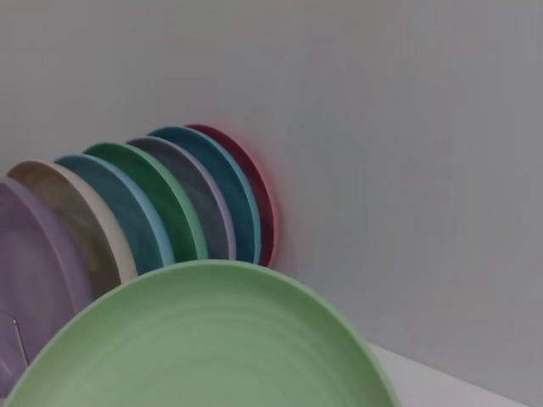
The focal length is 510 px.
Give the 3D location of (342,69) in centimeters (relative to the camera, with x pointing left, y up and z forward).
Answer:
(-5.2, 10.9, 41.5)

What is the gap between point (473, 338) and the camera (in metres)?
0.425

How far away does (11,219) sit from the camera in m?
0.392

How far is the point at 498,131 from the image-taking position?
0.362 meters

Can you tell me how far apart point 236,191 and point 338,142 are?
0.099 metres

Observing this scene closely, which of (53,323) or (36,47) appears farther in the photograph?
(36,47)

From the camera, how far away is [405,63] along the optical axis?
384mm

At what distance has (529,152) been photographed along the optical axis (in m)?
0.355

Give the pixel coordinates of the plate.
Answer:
(213, 340)

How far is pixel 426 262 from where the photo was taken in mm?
427

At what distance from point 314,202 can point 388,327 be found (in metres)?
0.134

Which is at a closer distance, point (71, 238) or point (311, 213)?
point (71, 238)

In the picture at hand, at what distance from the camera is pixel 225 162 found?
455mm

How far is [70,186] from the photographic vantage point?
1.250 ft

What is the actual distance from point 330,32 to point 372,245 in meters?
0.183

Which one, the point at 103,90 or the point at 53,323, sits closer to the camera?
the point at 53,323

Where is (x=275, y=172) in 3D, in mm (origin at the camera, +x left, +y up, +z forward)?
(2, 31, 490)

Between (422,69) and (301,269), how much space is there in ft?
0.742
